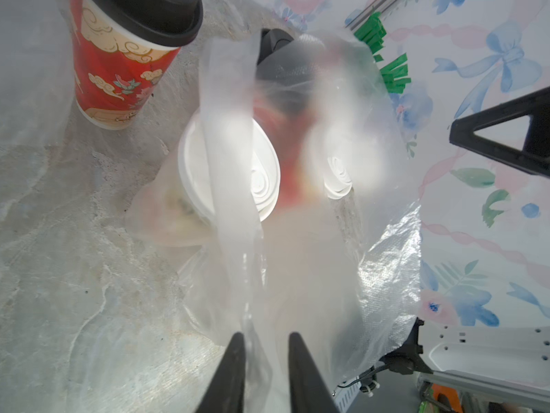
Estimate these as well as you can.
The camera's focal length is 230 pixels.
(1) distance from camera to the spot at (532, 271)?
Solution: 54.0 centimeters.
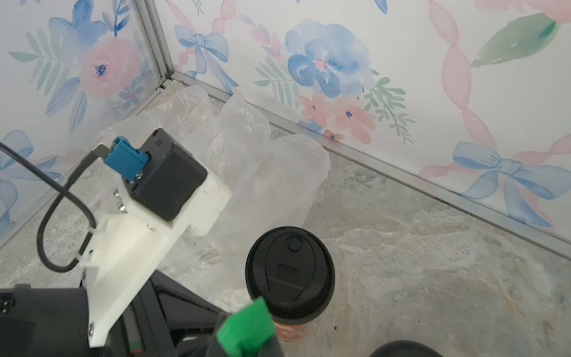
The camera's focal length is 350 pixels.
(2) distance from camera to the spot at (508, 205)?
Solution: 59.2 centimeters.
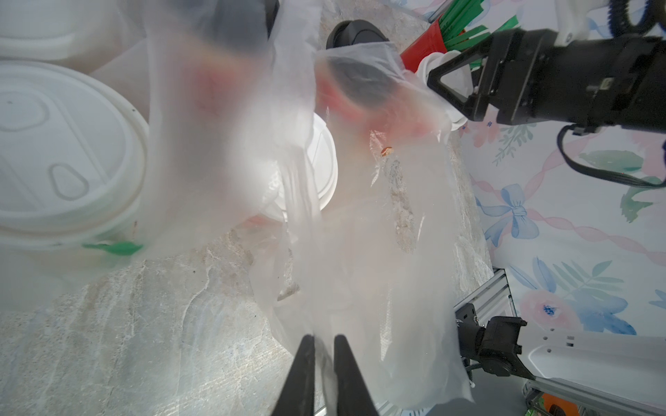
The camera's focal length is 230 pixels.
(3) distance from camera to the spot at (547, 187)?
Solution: 57.6 centimeters.
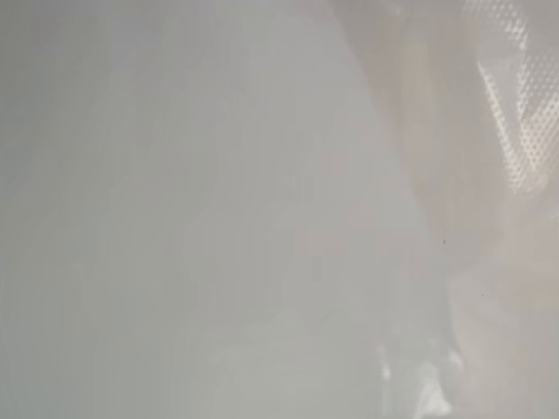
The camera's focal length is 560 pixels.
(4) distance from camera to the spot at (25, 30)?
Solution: 27.2 centimeters.
